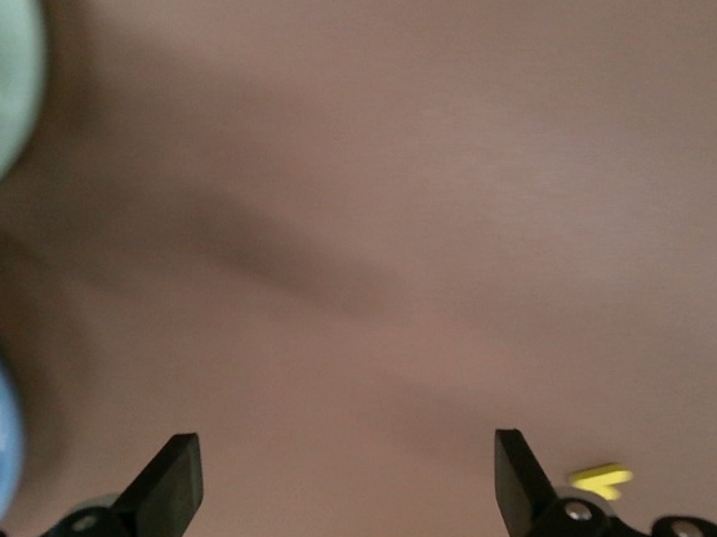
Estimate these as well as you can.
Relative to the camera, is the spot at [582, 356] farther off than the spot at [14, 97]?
yes
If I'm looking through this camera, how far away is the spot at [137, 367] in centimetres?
30.3 cm
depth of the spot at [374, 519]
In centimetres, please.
33.2 cm
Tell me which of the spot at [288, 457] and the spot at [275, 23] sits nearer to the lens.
the spot at [275, 23]
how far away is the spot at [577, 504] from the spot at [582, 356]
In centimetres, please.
21.9 cm
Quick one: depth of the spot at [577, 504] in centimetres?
10.4 cm
